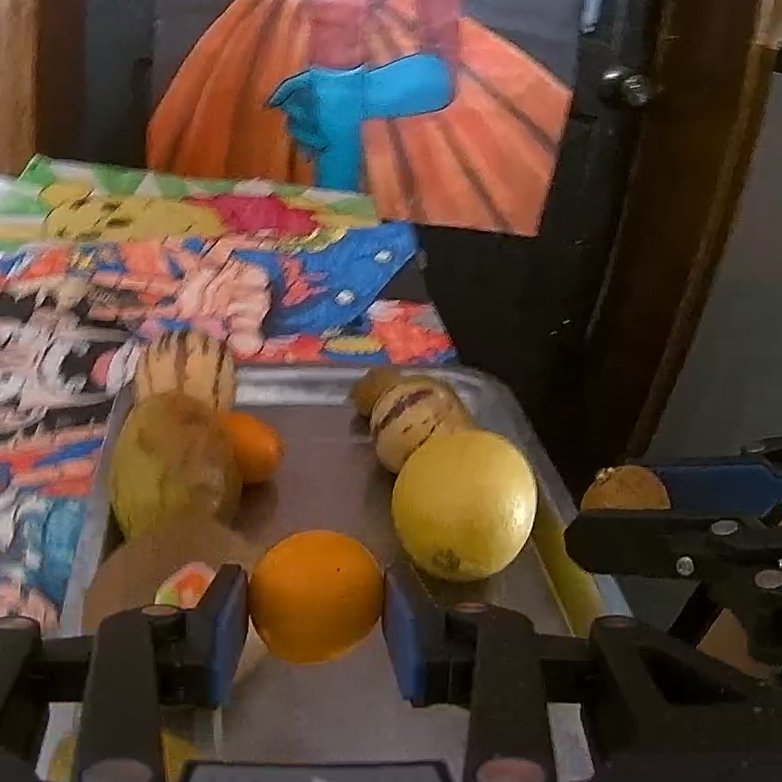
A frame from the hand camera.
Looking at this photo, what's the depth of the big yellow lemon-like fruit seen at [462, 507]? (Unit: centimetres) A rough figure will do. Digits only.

23

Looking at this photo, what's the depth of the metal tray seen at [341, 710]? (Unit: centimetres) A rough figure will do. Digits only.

20

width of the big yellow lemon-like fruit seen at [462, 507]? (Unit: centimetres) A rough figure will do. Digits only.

5

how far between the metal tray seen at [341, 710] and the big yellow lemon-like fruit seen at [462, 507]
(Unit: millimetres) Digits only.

81

